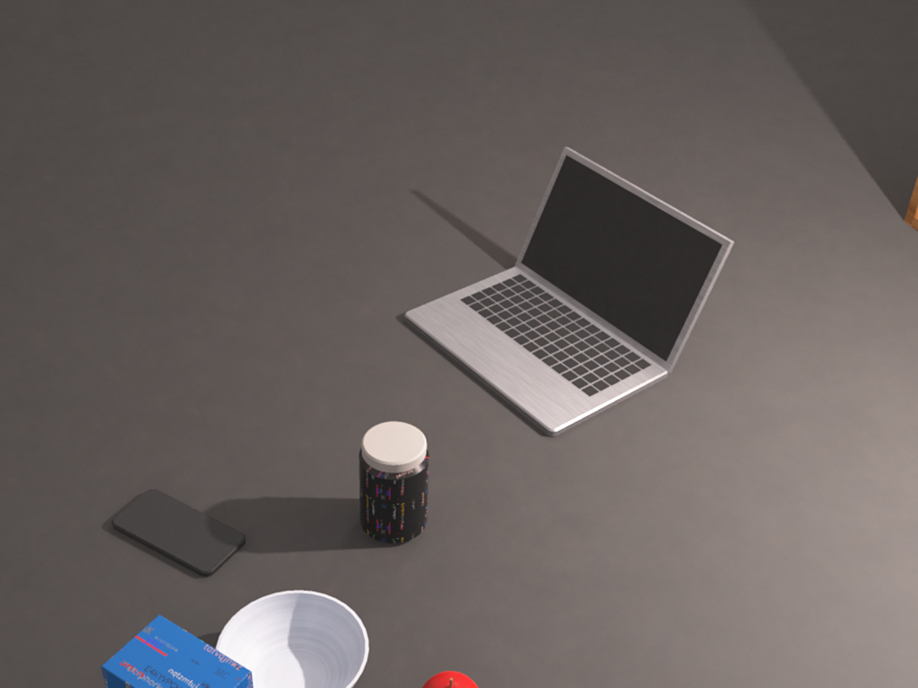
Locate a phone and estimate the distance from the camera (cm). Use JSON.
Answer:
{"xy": [179, 532], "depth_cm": 128.2}

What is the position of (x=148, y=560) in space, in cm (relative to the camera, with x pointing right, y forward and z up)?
(-33.1, 125.9, -23.1)

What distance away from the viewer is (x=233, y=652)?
1.13m

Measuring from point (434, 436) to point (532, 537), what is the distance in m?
0.20

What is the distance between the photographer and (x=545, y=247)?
1685 millimetres

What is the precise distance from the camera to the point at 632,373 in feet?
5.02

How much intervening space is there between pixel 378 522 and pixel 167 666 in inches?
13.54

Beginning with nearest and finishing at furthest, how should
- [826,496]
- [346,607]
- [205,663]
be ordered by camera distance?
[205,663] < [346,607] < [826,496]

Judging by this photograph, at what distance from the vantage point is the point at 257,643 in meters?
1.16

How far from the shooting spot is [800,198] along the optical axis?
1943mm

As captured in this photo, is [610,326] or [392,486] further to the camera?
[610,326]

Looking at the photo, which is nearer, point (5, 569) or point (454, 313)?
point (5, 569)

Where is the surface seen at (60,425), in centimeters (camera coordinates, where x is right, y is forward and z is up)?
(-48.2, 142.7, -9.9)

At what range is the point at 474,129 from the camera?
6.888ft

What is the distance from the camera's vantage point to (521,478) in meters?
1.38

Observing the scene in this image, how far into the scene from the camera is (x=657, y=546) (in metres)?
1.30

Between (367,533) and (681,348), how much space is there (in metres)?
0.50

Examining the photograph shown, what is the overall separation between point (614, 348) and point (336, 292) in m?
0.40
